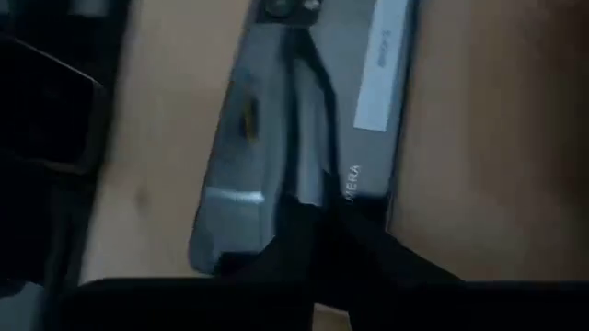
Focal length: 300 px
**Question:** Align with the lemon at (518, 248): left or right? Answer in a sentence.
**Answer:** I can't see the lemon here.

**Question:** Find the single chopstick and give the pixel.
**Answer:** I don't see any single chopstick in this image.

